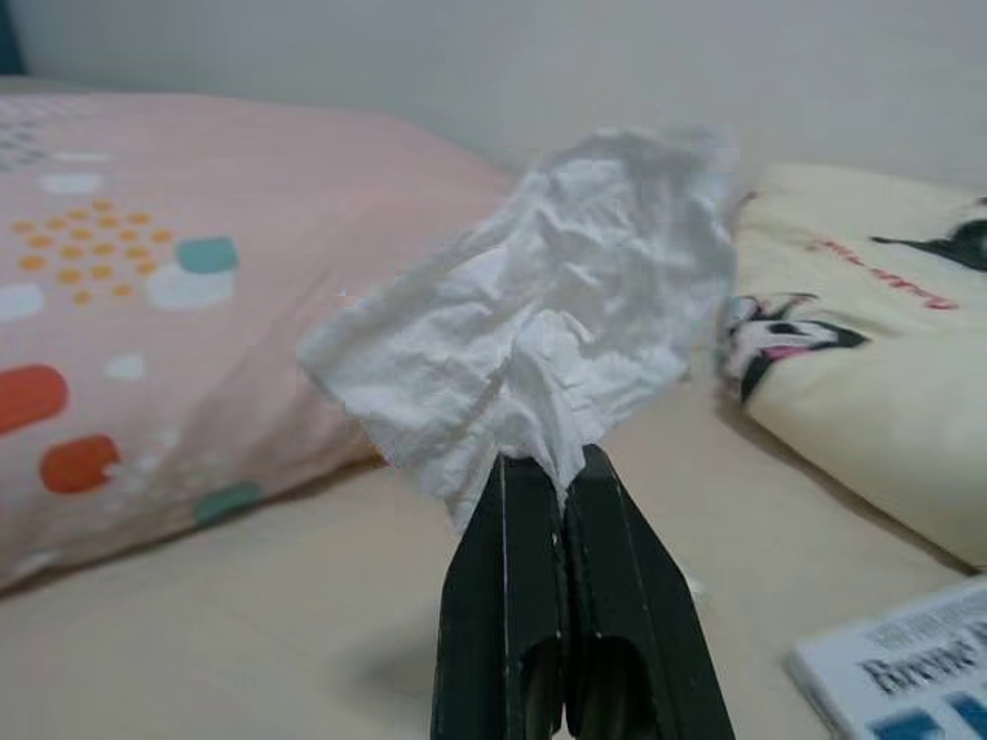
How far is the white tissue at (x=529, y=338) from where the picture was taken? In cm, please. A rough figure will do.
11 cm
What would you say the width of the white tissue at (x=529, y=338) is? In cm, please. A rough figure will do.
4 cm
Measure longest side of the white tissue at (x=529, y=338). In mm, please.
73 mm
